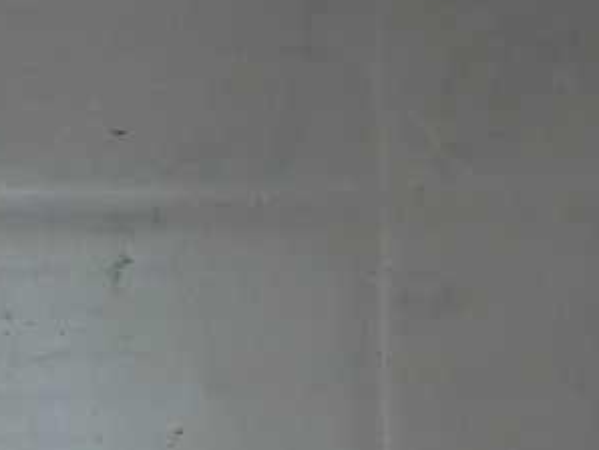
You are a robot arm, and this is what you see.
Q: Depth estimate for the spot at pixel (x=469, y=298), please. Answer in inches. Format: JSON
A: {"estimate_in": 16.8}
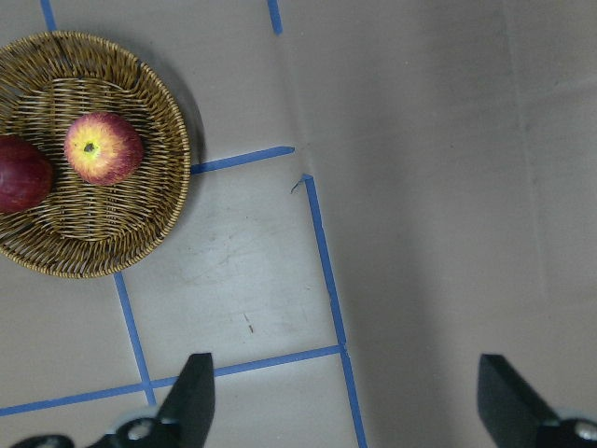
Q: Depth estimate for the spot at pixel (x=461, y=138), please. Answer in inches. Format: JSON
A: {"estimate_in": 18.5}
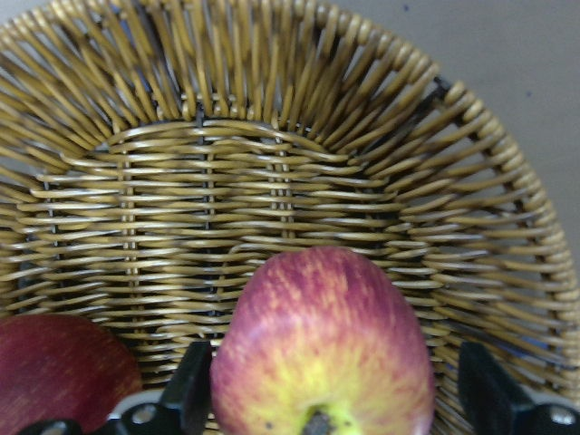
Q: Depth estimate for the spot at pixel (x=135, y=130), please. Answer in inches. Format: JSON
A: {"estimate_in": 6.3}
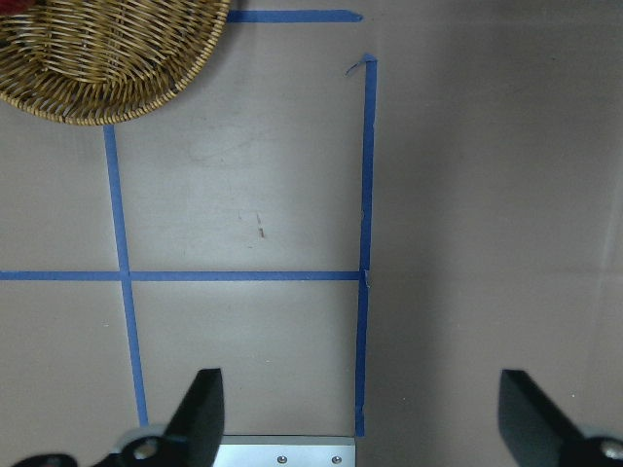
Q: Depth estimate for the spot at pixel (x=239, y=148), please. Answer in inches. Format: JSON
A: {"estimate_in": 16.4}
